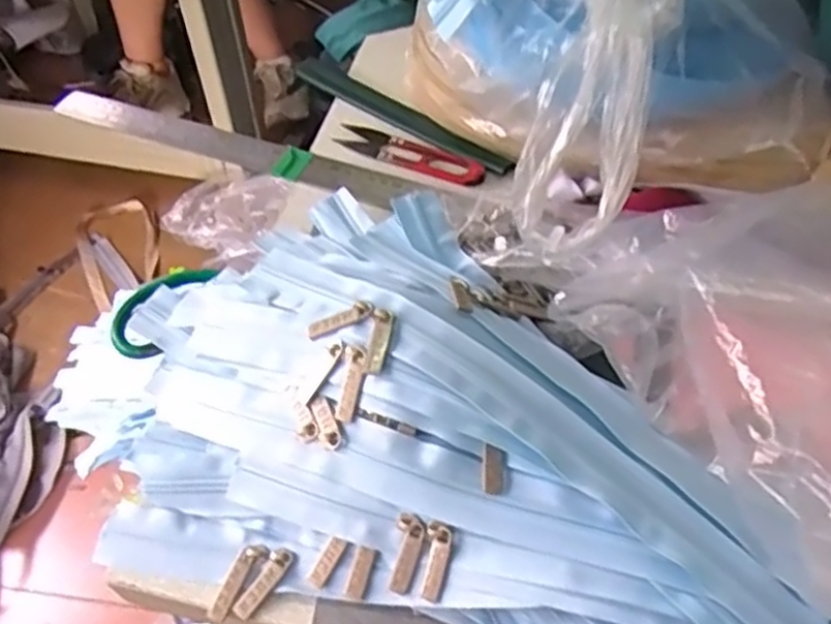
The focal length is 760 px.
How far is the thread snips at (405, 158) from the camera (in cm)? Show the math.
Opposite edges: (342, 125), (484, 169)
Physical size ≈ 11.1 cm
Apparent size = √((484 - 342)² + (169 - 125)²) = 149 px
Depth = focal length · physical size / apparent size = 760 · 11.1 / 149 = 56.6 cm
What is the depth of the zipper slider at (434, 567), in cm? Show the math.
Opposite edges: (441, 523), (432, 603)
Physical size ≈ 3.9 cm
Apparent size = √((441 - 432)² + (603 - 523)²) = 81 px
Depth = focal length · physical size / apparent size = 760 · 3.9 / 81 = 36.6 cm
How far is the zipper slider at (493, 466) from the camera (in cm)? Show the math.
Opposite edges: (494, 446), (492, 495)
Physical size ≈ 2.3 cm
Apparent size = √((494 - 492)² + (495 - 446)²) = 49 px
Depth = focal length · physical size / apparent size = 760 · 2.3 / 49 = 35.7 cm
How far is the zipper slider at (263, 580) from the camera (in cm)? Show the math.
Opposite edges: (287, 549), (239, 618)
Physical size ≈ 4.2 cm
Apparent size = √((287 - 239)² + (618 - 549)²) = 84 px
Depth = focal length · physical size / apparent size = 760 · 4.2 / 84 = 38.0 cm
